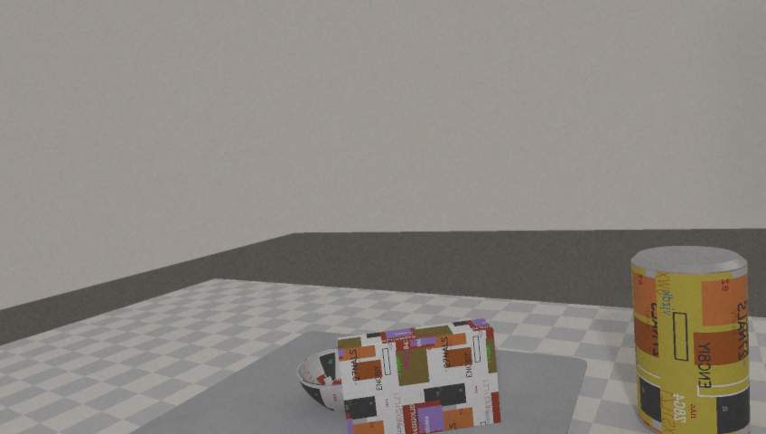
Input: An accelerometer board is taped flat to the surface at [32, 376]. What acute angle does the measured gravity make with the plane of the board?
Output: About 90 degrees
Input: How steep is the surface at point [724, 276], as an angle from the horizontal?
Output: About 89 degrees
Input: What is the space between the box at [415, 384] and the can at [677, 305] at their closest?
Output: About 10 centimeters
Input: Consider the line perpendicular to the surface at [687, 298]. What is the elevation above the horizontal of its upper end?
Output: About 0 degrees
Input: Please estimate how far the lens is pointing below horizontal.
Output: About 7 degrees
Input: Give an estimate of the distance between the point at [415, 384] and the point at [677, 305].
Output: About 18 centimeters
